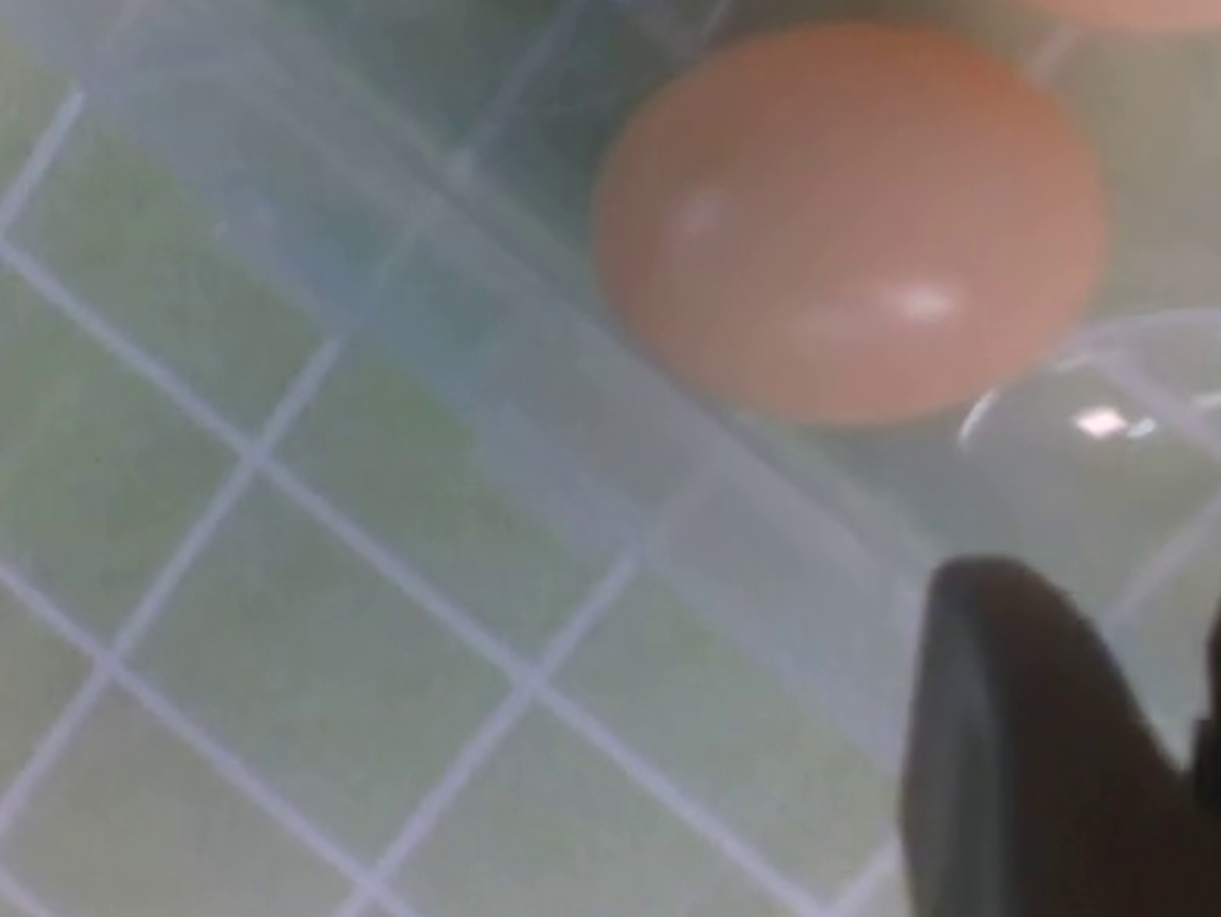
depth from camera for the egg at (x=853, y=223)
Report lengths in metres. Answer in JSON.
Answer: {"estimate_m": 0.194}
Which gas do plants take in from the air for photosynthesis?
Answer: Carbon dioxide
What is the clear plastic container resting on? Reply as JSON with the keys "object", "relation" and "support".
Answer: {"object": "clear plastic container", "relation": "on", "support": "green surface with a pale grid pattern"}
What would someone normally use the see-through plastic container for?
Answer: Holding and protecting food
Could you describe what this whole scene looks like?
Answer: A smooth brown egg rests in a clear plastic container, with the edge of a similarly coloured object at the top right corner. Beneath is a green surface crossed by pale lines in a grid pattern. A dark gripper finger reaches in from the lower right.
